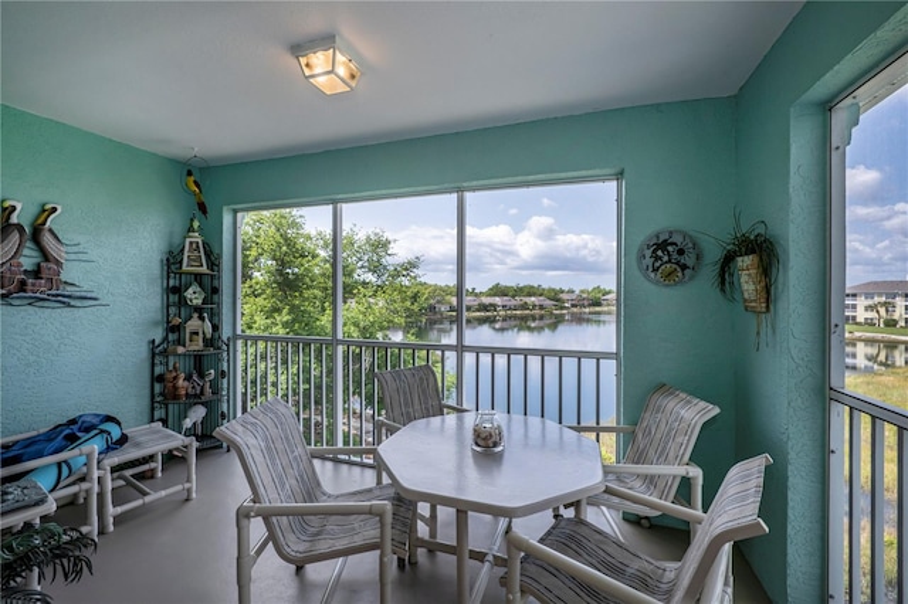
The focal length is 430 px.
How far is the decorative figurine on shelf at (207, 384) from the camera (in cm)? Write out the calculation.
Opposite edges: (210, 368), (205, 398)
Actual size ≈ 27.4 cm
Size in pixels = √((210 − 205)² + (398 − 368)²) = 30 px
Distance = focal length × actual size ÷ size in pixels = 430 × 27.4 ÷ 30 = 392.7 cm
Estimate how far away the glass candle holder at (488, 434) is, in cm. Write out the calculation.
Opposite edges: (488, 411), (488, 452)
Actual size ≈ 18.7 cm
Size in pixels = 452 − 411 = 41 px
Distance = focal length × actual size ÷ size in pixels = 430 × 18.7 ÷ 41 = 196.1 cm
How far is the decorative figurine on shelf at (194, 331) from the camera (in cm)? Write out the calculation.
Opposite edges: (194, 313), (194, 350)
Actual size ≈ 33.2 cm
Size in pixels = 350 − 313 = 37 px
Distance = focal length × actual size ÷ size in pixels = 430 × 33.2 ÷ 37 = 385.8 cm
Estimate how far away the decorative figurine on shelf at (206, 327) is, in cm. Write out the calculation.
Opposite edges: (205, 313), (208, 339)
Actual size ≈ 23.4 cm
Size in pixels = √((208 − 205)² + (339 − 313)²) = 26 px
Distance = focal length × actual size ÷ size in pixels = 430 × 23.4 ÷ 26 = 387.0 cm
